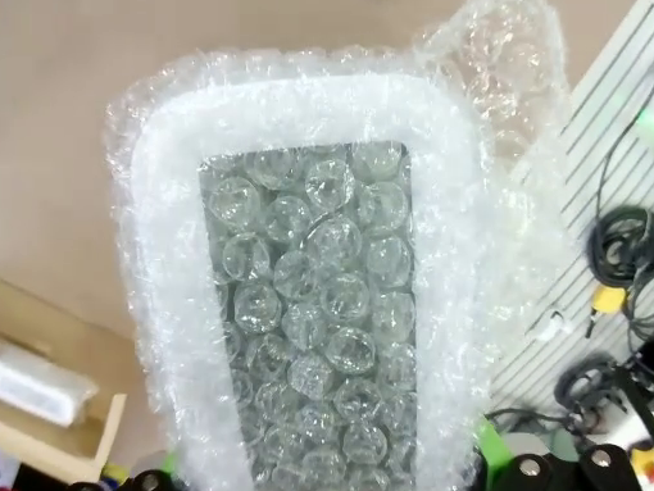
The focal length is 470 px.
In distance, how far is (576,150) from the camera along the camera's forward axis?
607mm

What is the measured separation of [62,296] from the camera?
1.708 ft

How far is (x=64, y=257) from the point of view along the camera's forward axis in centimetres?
49.5

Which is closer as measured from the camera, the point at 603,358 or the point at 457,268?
the point at 457,268

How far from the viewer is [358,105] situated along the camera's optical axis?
0.080 m

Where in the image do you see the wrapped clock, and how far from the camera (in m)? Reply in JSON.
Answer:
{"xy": [308, 337], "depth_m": 0.086}

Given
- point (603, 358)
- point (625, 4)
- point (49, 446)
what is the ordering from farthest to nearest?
point (603, 358)
point (49, 446)
point (625, 4)

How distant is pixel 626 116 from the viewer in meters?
0.580

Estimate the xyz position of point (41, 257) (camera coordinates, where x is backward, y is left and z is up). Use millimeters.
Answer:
(-492, 345, -10)

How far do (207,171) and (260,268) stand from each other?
0.020 m

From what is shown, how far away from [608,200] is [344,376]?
72.2 centimetres

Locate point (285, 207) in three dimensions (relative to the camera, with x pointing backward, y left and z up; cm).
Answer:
(-8.2, 0.7, 0.7)

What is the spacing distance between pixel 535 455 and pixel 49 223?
1.753 feet

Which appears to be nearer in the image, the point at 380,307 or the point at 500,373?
the point at 380,307

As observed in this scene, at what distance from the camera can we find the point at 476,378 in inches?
3.62

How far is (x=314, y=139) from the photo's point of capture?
8.0cm

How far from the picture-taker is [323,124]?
3.15 inches

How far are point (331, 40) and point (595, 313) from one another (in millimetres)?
661
